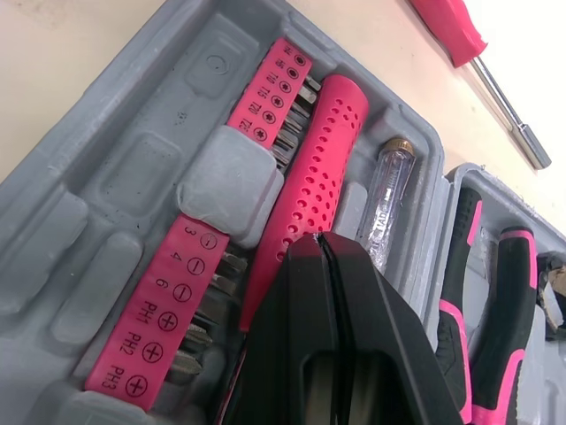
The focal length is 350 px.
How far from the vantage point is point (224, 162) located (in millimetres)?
102

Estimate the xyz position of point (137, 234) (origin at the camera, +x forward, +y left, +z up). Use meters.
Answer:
(0.099, 0.042, -0.005)

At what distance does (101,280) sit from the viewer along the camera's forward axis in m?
0.08

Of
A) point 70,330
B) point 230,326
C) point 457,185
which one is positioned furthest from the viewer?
point 457,185

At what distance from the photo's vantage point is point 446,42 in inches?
8.36

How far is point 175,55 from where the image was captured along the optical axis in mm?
113

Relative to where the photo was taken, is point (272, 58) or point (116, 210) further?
point (272, 58)

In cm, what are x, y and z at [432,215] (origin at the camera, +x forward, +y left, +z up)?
(13.6, -6.0, 0.0)

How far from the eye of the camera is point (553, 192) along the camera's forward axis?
24.3 cm

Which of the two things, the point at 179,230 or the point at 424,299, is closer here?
the point at 179,230

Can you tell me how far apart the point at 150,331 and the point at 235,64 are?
10.0 cm

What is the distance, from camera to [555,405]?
0.540 feet

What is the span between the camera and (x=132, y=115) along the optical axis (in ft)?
0.34

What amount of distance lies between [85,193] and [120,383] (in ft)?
0.17

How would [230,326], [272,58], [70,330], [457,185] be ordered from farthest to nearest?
[457,185] → [272,58] → [230,326] → [70,330]

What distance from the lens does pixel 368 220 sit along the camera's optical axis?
13.1 cm

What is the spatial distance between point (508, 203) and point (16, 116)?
0.20 m

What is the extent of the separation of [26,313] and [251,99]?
8.6 centimetres

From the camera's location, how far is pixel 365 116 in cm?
14.1

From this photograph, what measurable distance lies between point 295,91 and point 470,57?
5.84 inches

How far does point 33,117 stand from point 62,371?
0.07 metres

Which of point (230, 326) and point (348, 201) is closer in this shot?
point (230, 326)

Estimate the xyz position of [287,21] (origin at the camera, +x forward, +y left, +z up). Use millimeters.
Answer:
(125, -2, 71)
